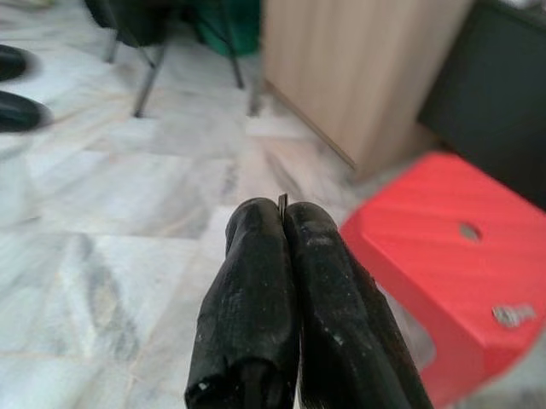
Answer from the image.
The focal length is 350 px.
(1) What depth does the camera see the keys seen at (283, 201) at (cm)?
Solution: Roughly 10.0 cm.
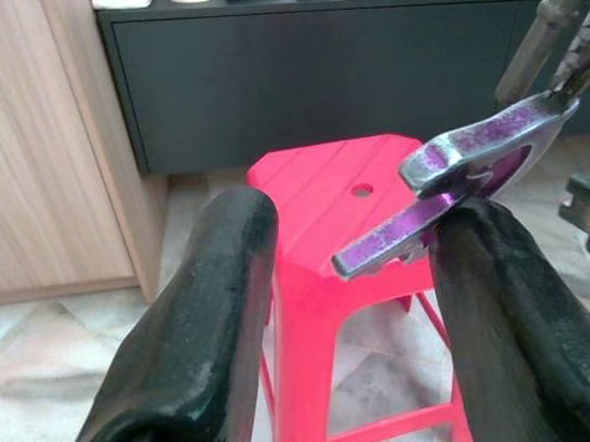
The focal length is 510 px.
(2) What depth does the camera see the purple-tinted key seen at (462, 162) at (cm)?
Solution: Roughly 8.7 cm.
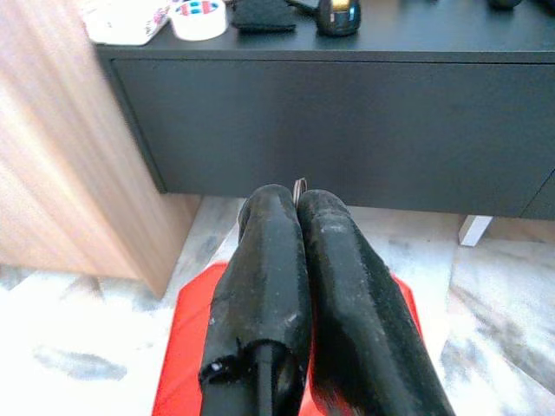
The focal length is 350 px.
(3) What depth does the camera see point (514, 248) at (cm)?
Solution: Roughly 90.6 cm.
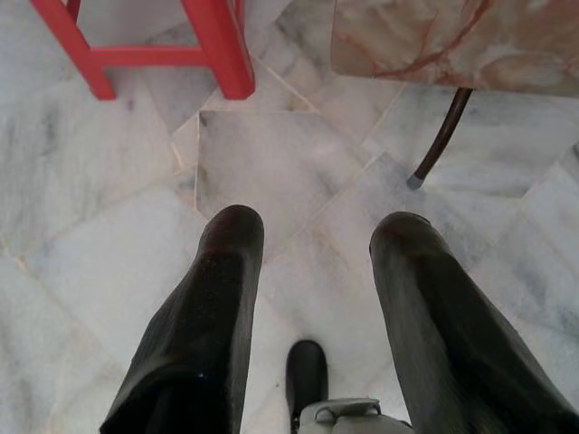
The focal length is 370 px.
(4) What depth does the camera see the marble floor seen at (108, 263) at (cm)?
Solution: Roughly 68.3 cm.
